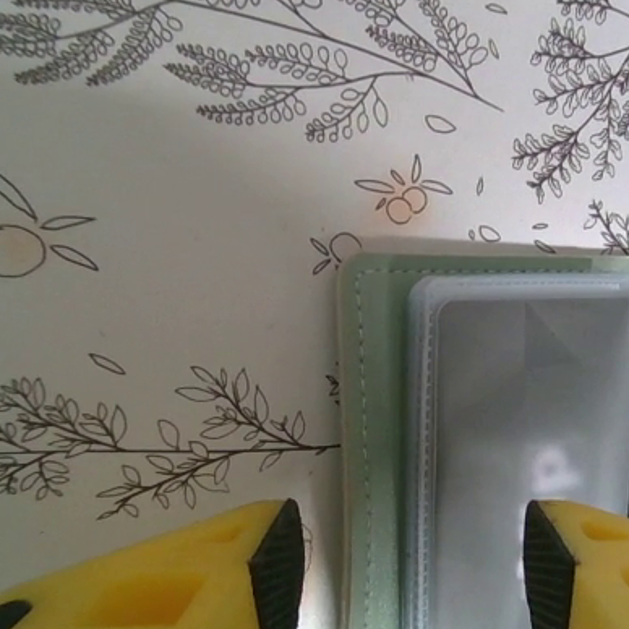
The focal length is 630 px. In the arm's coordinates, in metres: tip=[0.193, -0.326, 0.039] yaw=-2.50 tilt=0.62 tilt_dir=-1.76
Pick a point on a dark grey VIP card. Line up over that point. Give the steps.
Dark grey VIP card: at (537, 381)
Going straight down, the gripper lands at: (364, 492)
Offset right in the picture ≈ 0.035 m
Offset up in the picture ≈ 0.017 m
Picture right, in the arm's axes = (cos(yaw), sin(yaw)) = (cos(-2.50), sin(-2.50)) = (-0.801, -0.598)
Picture up, in the arm's axes = (-sin(yaw), cos(yaw)) = (0.598, -0.801)
Move = offset right × picture right + offset up × picture up = 0.035 × (-0.801, -0.598) + 0.017 × (0.598, -0.801) = (-0.018, -0.035) m
Target = tip + move = (0.193, -0.326) + (-0.018, -0.035) = (0.175, -0.361) m
Length of the move = √((-0.018)² + (-0.035)²) = 0.039 m
Already lined up (within 0.02 m)? 0.039 ≥ 0.02, so no
